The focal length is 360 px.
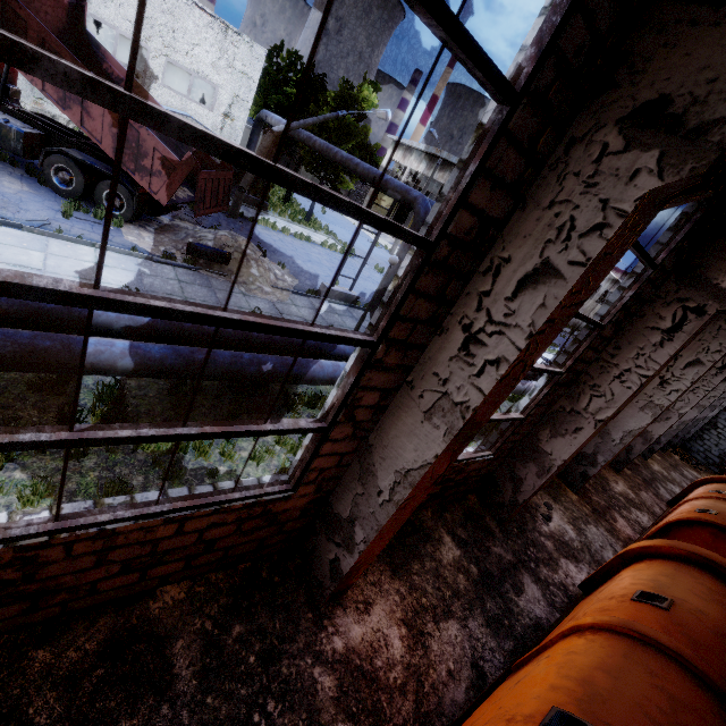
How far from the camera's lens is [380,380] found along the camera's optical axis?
3.63m

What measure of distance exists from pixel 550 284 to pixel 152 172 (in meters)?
12.6

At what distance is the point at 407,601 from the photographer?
5.30 metres

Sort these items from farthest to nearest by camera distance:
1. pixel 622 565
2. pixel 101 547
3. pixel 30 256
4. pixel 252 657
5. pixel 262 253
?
pixel 262 253 → pixel 30 256 → pixel 622 565 → pixel 252 657 → pixel 101 547

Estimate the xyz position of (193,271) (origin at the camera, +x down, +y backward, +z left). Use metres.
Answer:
(-2.98, -11.84, 5.53)

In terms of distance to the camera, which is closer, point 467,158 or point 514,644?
point 467,158

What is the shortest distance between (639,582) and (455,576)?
2.67 meters

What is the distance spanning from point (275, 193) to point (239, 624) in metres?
32.1

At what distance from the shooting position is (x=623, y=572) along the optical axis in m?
6.27

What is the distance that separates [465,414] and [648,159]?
225cm

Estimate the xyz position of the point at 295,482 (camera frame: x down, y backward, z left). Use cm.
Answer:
(135, -408, 76)

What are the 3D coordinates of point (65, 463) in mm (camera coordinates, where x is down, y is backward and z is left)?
(1395, -5043, 4137)

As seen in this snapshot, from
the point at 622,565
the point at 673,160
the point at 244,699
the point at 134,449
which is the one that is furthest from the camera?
the point at 622,565

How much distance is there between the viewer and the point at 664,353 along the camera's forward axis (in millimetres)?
5883

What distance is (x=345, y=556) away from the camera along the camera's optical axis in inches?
172

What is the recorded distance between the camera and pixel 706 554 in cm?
599

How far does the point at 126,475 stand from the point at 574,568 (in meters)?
8.75

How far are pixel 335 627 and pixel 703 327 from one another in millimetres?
7026

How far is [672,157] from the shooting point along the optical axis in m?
2.33

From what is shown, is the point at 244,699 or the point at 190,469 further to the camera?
the point at 190,469

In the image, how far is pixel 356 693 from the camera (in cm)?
413

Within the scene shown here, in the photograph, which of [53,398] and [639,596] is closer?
[639,596]

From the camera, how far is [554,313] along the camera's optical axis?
2.84m
